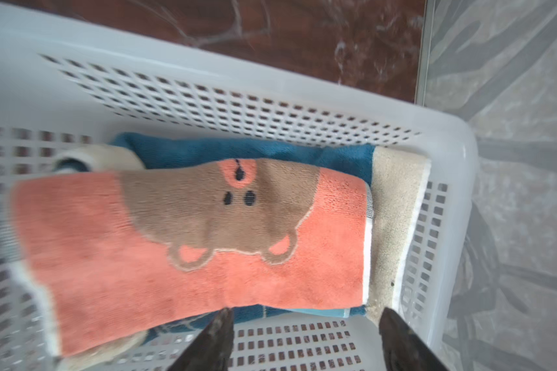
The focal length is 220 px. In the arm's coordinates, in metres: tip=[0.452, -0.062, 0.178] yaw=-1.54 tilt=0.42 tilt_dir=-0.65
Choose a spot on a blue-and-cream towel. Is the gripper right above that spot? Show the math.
Blue-and-cream towel: at (236, 150)
Where the gripper would land: (269, 233)
Error right in the picture ≈ -0.026 m
Error up in the picture ≈ 0.071 m
Picture right, in the arm's axes = (cos(yaw), sin(yaw)) = (cos(-1.54), sin(-1.54)) = (0.031, -1.000)
Picture up, in the arm's axes = (-sin(yaw), cos(yaw)) = (1.000, 0.031)
Move = error right × picture right + error up × picture up = -0.026 × (0.031, -1.000) + 0.071 × (1.000, 0.031) = (0.070, 0.028) m
New position = tip + move = (0.452, -0.062) + (0.070, 0.028) = (0.522, -0.034) m
Distance to move = √(0.070² + 0.028²) = 0.075 m
Lined up (within 0.02 m)? 0.075 ≥ 0.02, so no
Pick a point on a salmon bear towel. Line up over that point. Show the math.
Salmon bear towel: at (202, 249)
Where the gripper would land: (269, 233)
Error right in the picture ≈ -0.056 m
Error up in the picture ≈ -0.006 m
Picture right, in the arm's axes = (cos(yaw), sin(yaw)) = (cos(-1.54), sin(-1.54)) = (0.031, -1.000)
Picture up, in the arm's axes = (-sin(yaw), cos(yaw)) = (1.000, 0.031)
Move = error right × picture right + error up × picture up = -0.056 × (0.031, -1.000) + (-0.006) × (1.000, 0.031) = (-0.008, 0.056) m
New position = tip + move = (0.452, -0.062) + (-0.008, 0.056) = (0.444, -0.006) m
Distance to move = √((-0.008)² + 0.056²) = 0.057 m
Lined up already (within 0.02 m)? 0.057 ≥ 0.02, so no
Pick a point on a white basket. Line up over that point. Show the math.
White basket: at (236, 81)
Where the gripper would land: (269, 233)
Error right in the picture ≈ -0.023 m
Error up in the picture ≈ 0.106 m
Picture right, in the arm's axes = (cos(yaw), sin(yaw)) = (cos(-1.54), sin(-1.54)) = (0.031, -1.000)
Picture up, in the arm's axes = (-sin(yaw), cos(yaw)) = (1.000, 0.031)
Move = error right × picture right + error up × picture up = -0.023 × (0.031, -1.000) + 0.106 × (1.000, 0.031) = (0.105, 0.026) m
New position = tip + move = (0.452, -0.062) + (0.105, 0.026) = (0.557, -0.036) m
Distance to move = √(0.105² + 0.026²) = 0.108 m
Lined up already (within 0.02 m)? 0.108 ≥ 0.02, so no
